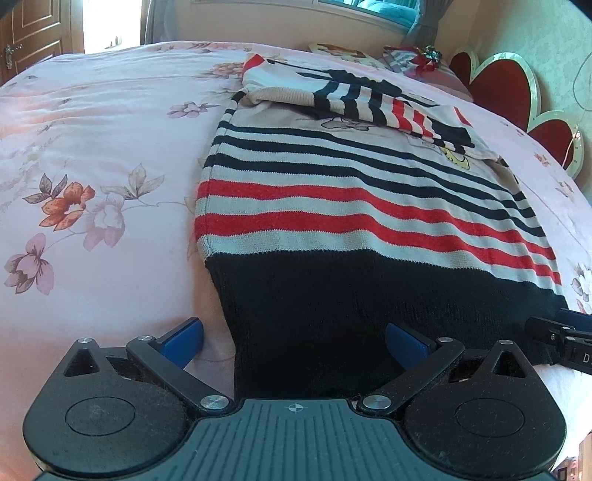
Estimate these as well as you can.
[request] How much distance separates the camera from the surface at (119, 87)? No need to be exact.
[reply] Somewhere near 0.33 metres.
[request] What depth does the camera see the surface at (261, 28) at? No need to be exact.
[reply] Close to 1.46 metres.
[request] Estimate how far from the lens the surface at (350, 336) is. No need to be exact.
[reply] I'd say 0.15 metres.
